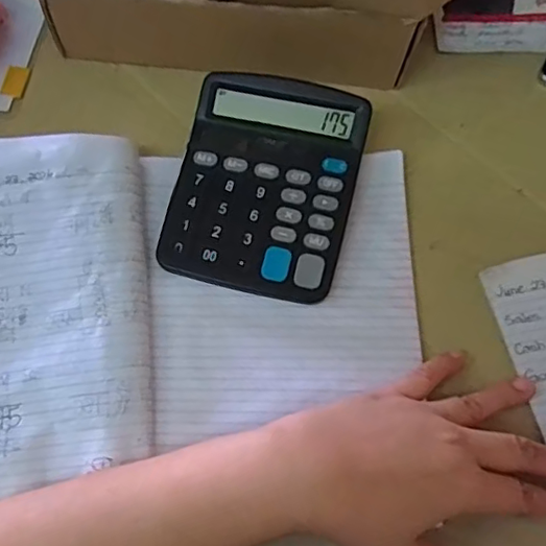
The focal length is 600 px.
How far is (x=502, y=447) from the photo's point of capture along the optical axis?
331mm

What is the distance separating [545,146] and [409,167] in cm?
9.5

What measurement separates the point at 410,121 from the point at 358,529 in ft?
0.968

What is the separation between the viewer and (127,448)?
0.344 m

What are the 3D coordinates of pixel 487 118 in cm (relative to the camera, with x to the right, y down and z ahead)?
(15.3, -11.1, 46.6)

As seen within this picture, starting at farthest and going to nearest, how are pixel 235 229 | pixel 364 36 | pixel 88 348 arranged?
pixel 364 36 → pixel 235 229 → pixel 88 348

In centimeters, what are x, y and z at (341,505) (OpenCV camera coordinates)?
(3.3, 11.3, 29.0)

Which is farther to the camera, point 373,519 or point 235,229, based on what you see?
point 235,229

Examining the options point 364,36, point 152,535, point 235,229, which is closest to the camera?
point 152,535

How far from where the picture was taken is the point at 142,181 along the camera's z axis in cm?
42.3

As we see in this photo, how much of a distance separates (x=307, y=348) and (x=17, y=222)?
207 millimetres

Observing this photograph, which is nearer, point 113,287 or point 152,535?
point 152,535

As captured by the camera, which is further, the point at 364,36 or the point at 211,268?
the point at 364,36

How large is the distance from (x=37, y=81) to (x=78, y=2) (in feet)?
0.244

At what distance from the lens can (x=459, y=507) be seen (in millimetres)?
304

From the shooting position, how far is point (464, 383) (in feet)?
1.254

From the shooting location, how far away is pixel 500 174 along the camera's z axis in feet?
1.472

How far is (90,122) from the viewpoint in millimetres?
465

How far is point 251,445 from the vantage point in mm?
293

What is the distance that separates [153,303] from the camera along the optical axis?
0.390 metres

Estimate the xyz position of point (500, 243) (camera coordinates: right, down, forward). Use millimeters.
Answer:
(152, -19, 431)

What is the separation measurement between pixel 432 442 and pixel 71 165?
0.924 feet

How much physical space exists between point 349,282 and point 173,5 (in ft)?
0.726
